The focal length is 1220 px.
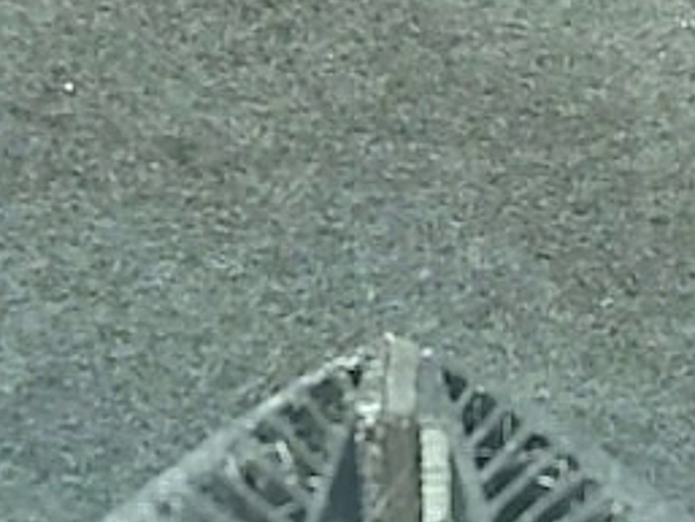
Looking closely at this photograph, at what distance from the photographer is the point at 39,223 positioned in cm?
15.3

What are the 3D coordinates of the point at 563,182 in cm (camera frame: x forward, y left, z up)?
(14.8, -2.7, 1.0)

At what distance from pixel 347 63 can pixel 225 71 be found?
15 millimetres

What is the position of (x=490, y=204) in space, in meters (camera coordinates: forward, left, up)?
(0.149, -0.018, 0.007)

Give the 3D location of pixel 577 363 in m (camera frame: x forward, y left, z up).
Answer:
(0.147, -0.028, -0.013)

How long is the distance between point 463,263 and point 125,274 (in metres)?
0.04

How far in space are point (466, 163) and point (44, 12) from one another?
5.5cm

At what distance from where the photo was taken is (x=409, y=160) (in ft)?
0.49

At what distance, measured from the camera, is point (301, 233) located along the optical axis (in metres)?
0.15

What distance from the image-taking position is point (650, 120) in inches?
5.82

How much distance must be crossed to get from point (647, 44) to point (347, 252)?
4.6 centimetres

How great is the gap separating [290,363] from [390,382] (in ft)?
0.08

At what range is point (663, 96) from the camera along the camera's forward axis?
0.15 m

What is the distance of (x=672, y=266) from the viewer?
14.6 cm

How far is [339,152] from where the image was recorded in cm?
15.1

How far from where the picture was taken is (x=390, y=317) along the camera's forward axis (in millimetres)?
149

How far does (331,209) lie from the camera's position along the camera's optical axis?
150 millimetres

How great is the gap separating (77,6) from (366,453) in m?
0.07
